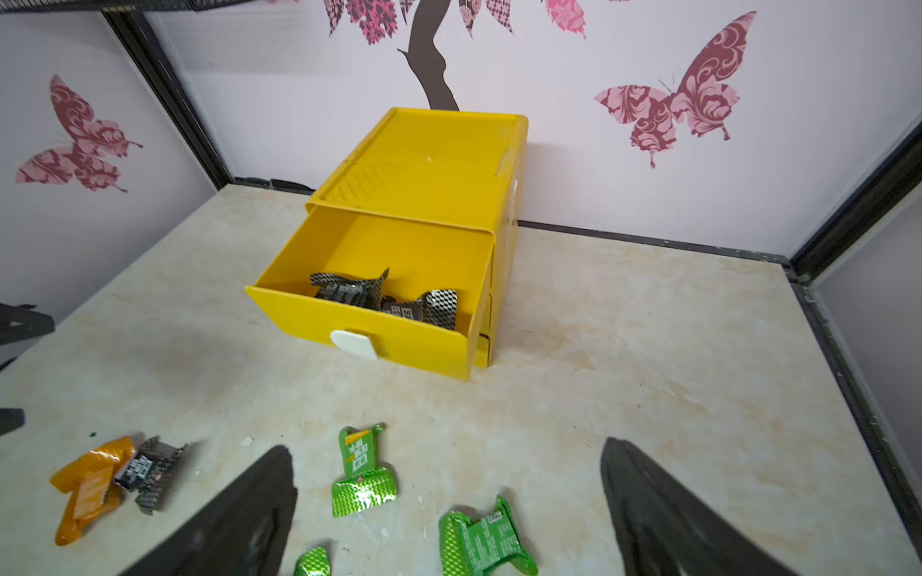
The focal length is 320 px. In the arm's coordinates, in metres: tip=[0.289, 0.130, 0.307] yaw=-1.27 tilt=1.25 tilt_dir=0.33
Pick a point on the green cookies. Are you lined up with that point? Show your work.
Green cookies: pixel (481, 541)
Spot straight below the gripper: (476, 572)
Gap right in the image ≈ 0.006 m
Gap up in the image ≈ 0.020 m
Image right, in the arm's axes = (cos(yaw), sin(yaw)) = (cos(-1.27), sin(-1.27)) = (0.296, -0.955)
Image up, in the arm's axes = (-sin(yaw), cos(yaw)) = (0.955, 0.296)
Move = gap right × image right + gap up × image up = 0.006 × (0.296, -0.955) + 0.020 × (0.955, 0.296) = (0.021, 0.000) m
Goal = tip + move = (0.289, 0.130) + (0.021, 0.000) = (0.310, 0.130) m
Length of the move = √(0.021² + 0.000²) = 0.021 m
Lined up (within 0.02 m)? 0.021 ≥ 0.02, so no
